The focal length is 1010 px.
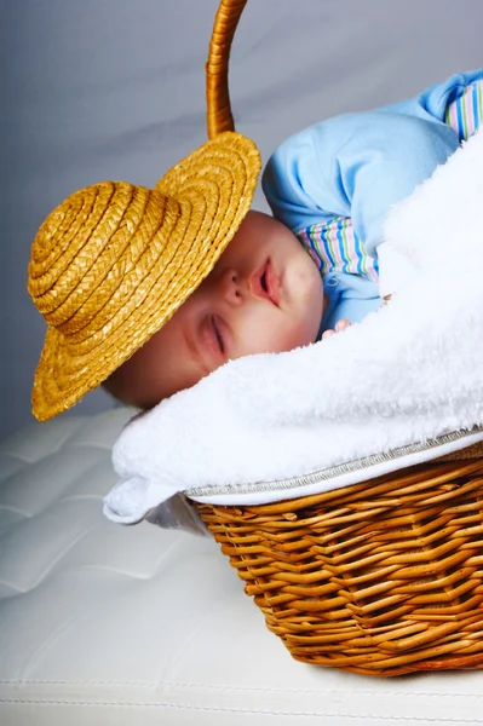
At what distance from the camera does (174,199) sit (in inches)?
45.5

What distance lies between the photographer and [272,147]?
2191 mm

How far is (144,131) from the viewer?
223 centimetres

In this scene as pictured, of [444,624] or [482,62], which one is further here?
[482,62]

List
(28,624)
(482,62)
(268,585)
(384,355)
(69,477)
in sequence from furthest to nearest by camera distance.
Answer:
1. (482,62)
2. (69,477)
3. (28,624)
4. (268,585)
5. (384,355)

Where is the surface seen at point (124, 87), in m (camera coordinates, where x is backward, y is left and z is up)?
(-2.22, 0.26, 0.60)

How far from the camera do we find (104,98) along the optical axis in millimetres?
2229

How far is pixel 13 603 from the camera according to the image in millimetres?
1363

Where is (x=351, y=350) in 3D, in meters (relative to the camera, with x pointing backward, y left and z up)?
(-0.80, -0.09, 0.01)

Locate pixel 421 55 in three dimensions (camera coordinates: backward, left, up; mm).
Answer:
(-2105, -374, 639)

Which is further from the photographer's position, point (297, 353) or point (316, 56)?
point (316, 56)

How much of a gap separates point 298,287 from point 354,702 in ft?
1.52

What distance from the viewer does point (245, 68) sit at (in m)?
2.19

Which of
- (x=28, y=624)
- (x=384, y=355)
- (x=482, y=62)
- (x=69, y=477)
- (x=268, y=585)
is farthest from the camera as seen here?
(x=482, y=62)

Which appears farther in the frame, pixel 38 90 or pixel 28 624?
pixel 38 90

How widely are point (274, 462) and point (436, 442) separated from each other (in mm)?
140

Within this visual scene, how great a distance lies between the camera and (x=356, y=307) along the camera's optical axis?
49.8 inches

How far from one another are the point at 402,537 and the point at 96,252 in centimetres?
44

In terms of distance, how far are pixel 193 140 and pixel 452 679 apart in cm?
154

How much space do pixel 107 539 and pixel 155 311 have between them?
0.52m

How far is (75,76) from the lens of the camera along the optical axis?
2230mm

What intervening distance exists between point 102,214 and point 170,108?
1206 millimetres

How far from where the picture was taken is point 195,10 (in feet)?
7.20
